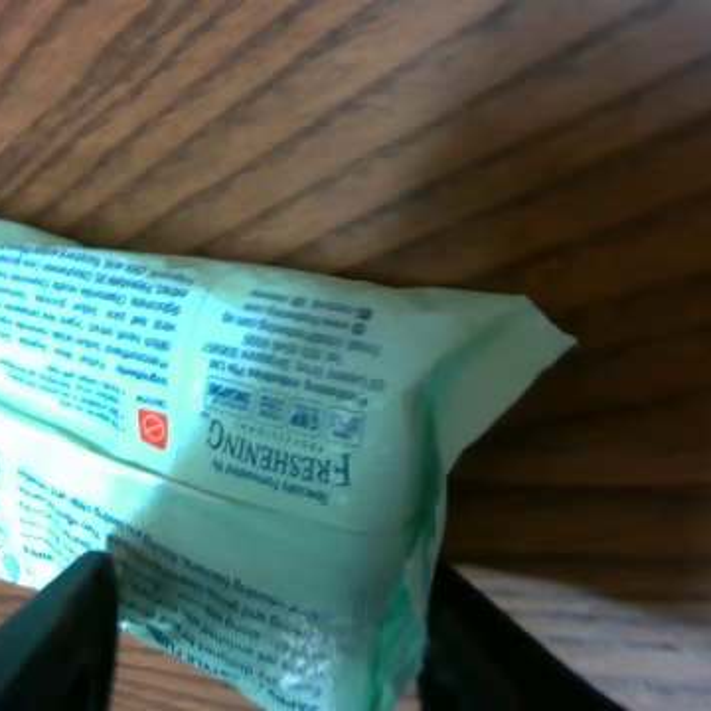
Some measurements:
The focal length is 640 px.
Does the hand's line of travel pass the teal packet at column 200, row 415 at a distance of 10 mm or less? (Y/N)
N.
Estimate how much forward motion is left before the fingertips come level with the teal packet.
6 mm.
